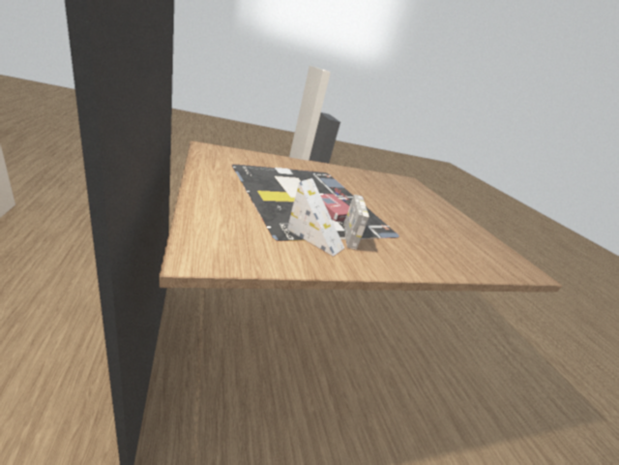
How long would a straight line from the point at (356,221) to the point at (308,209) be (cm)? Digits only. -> 11.9
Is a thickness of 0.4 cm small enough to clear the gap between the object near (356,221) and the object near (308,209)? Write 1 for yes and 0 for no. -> 1
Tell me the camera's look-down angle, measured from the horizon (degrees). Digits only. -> 29
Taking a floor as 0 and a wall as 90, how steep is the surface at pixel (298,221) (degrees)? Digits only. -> 90
